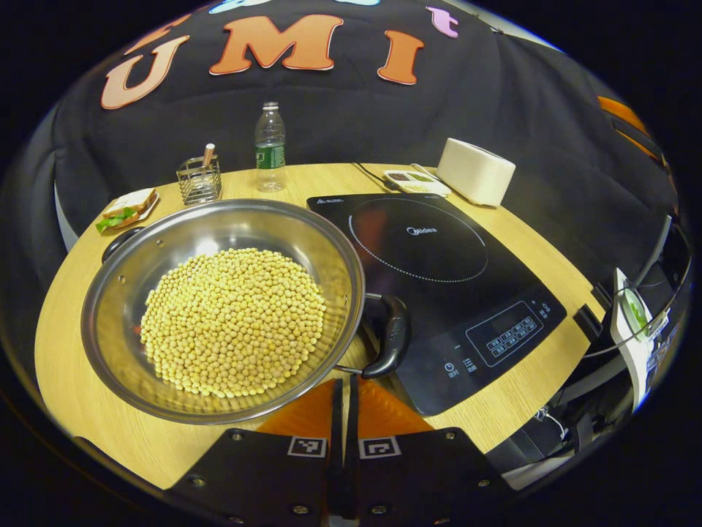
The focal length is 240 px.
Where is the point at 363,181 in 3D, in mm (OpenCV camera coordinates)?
(31, -228, 540)

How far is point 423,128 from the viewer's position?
2.277ft

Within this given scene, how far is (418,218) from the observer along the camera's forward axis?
0.33m

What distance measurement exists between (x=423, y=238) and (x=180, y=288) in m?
0.29

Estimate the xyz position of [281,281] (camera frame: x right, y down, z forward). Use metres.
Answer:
(-0.070, 0.021, 0.228)

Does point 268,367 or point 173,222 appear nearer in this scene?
point 268,367

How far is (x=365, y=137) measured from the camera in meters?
0.67

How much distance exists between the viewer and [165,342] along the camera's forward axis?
5.96 inches

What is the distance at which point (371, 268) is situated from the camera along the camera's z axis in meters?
0.23

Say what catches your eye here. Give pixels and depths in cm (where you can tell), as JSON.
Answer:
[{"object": "pot", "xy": [221, 311], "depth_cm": 19.4}, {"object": "table", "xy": [68, 381]}, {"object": "cooktop", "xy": [448, 285], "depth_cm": 22.6}]

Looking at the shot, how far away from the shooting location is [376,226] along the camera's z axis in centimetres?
29.5

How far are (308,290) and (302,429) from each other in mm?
161

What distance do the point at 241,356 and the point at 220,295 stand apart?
79mm

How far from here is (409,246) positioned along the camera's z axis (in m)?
0.27

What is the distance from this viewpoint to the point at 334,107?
0.56 m

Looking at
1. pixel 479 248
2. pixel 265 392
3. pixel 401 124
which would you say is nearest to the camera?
pixel 265 392

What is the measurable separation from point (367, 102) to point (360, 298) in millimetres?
739

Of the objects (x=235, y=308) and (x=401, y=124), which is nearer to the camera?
(x=235, y=308)
